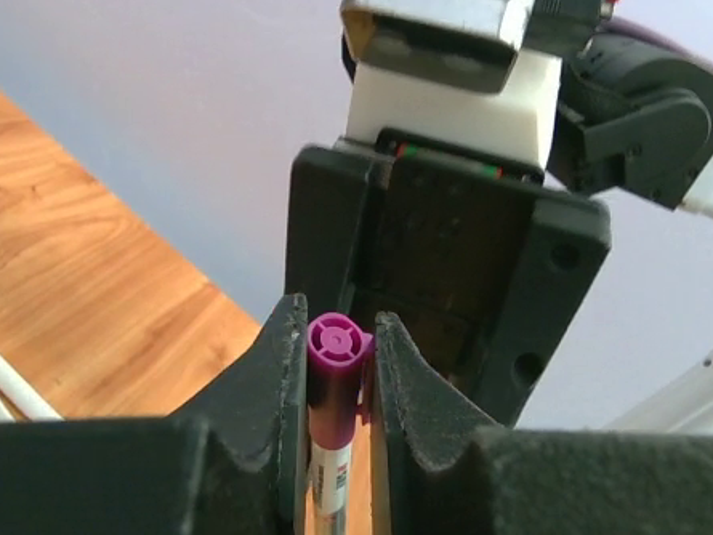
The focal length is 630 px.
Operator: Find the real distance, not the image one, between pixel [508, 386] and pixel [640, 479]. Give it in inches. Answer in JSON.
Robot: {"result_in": 5.8}
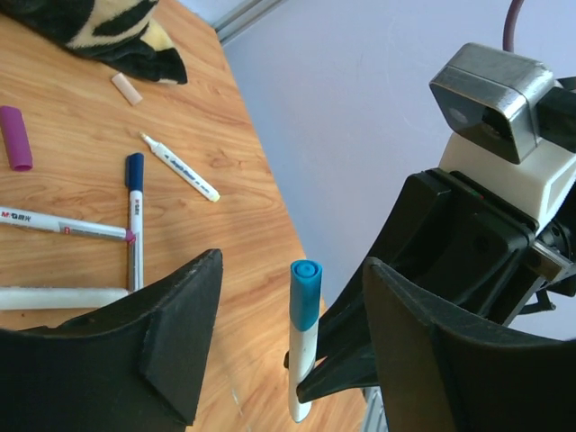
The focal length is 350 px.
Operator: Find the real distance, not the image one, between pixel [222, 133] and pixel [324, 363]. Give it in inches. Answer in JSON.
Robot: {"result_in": 15.8}
